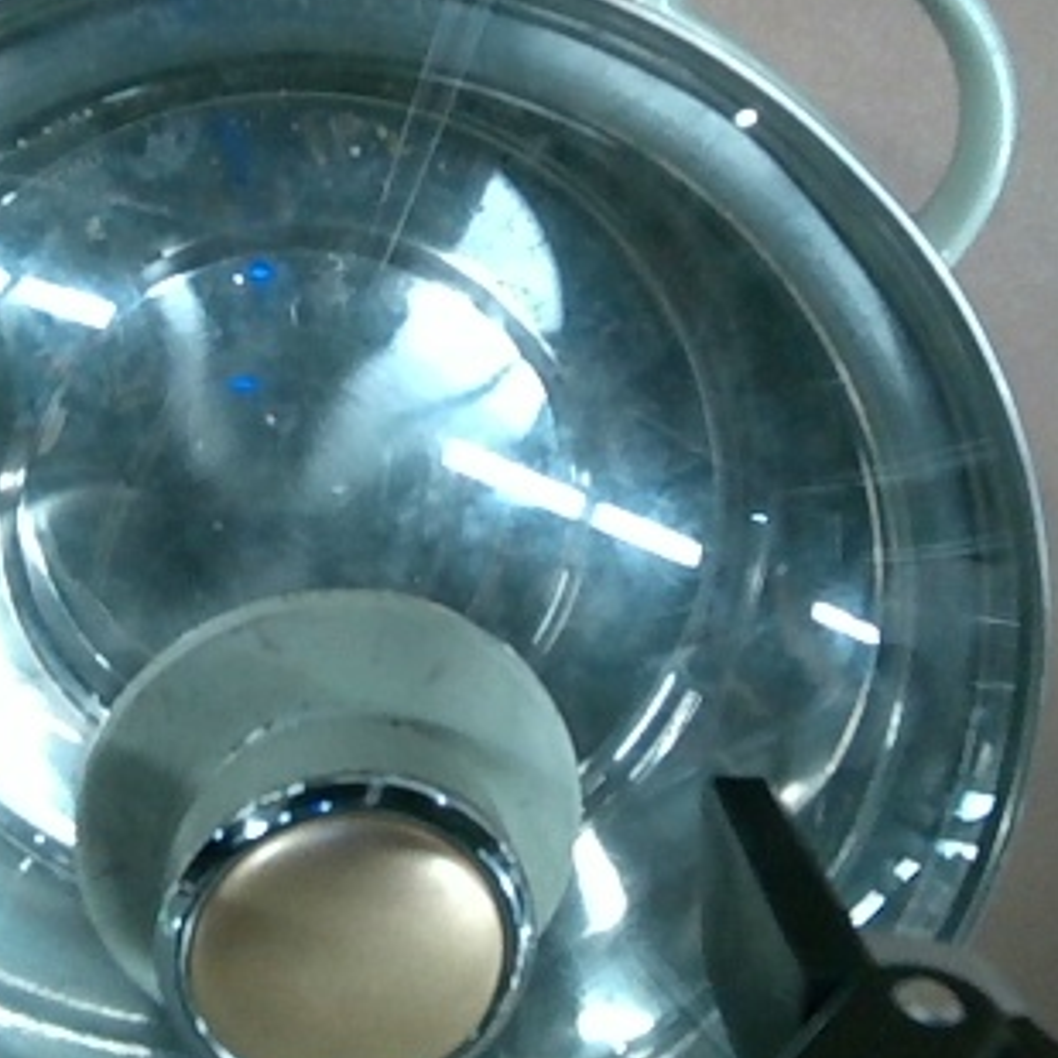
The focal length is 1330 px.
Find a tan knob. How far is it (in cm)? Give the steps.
Pixel: (344, 946)
Opposite edges: (200, 1032), (492, 873)
Size in the image = sqrt((492 - 200)^2 + (1032 - 873)^2) = 332 px
Real size: about 3.9 cm
Depth = focal length * real size / size in the image = 1330 * 3.9 / 332 = 15.6 cm
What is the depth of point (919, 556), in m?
0.217
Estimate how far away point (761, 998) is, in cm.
12.4
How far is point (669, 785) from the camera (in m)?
0.267
